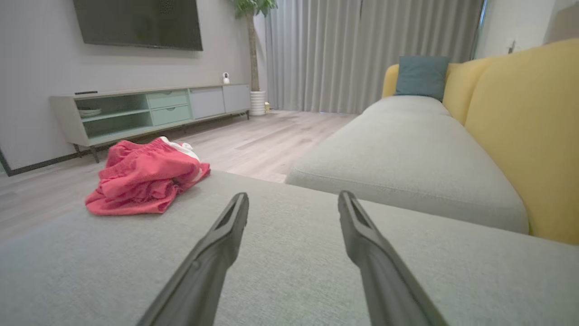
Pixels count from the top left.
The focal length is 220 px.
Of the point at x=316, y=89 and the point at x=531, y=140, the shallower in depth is the point at x=531, y=140.
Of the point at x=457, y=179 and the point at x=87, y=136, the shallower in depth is the point at x=457, y=179.
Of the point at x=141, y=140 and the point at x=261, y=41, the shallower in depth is the point at x=141, y=140.
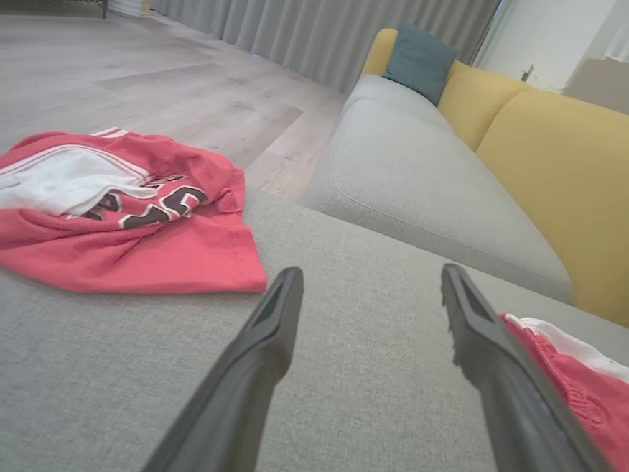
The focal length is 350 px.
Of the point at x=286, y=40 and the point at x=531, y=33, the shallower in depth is the point at x=531, y=33.
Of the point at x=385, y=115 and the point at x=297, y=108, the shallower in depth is the point at x=385, y=115.
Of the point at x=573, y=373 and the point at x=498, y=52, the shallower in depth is the point at x=573, y=373.
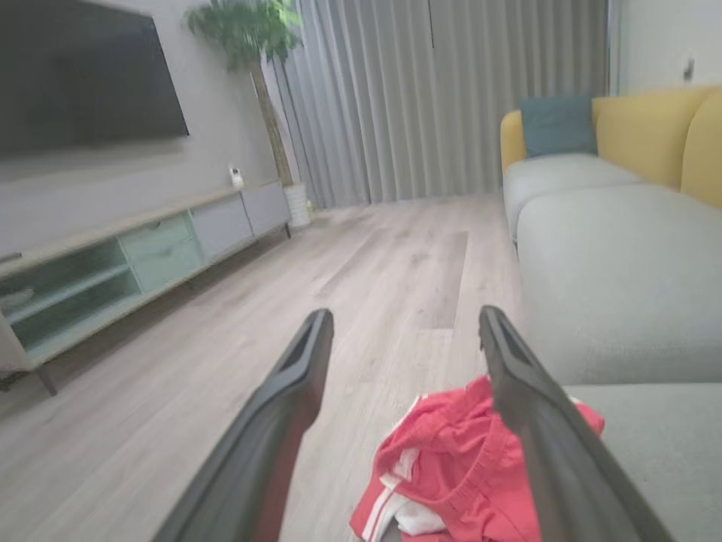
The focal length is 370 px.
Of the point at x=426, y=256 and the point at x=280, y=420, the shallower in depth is the point at x=280, y=420.
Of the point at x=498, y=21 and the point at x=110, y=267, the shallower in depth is the point at x=110, y=267.
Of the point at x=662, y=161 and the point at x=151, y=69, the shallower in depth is the point at x=662, y=161.
